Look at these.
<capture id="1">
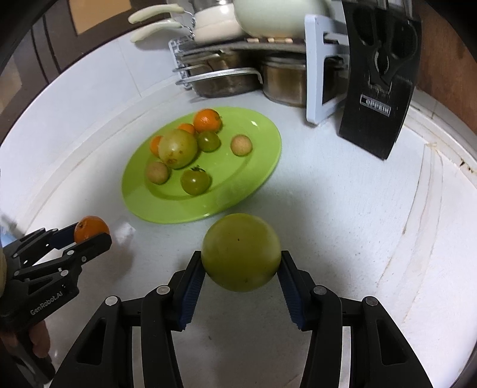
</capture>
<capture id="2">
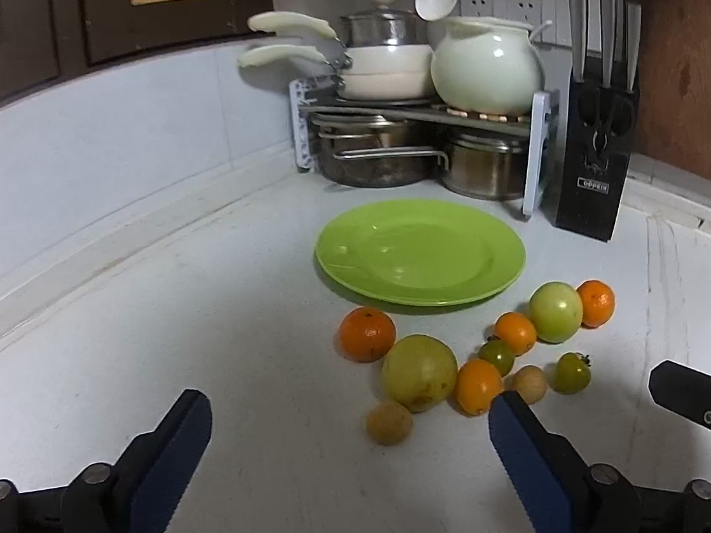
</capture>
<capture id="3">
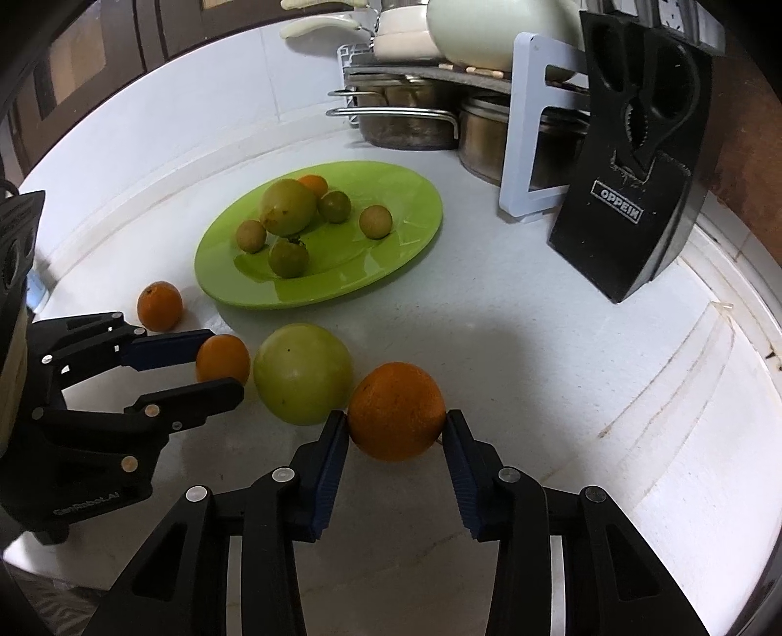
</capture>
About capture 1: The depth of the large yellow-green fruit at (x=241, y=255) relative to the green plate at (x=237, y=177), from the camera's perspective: closer.
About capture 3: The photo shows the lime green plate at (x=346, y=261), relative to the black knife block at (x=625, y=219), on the left.
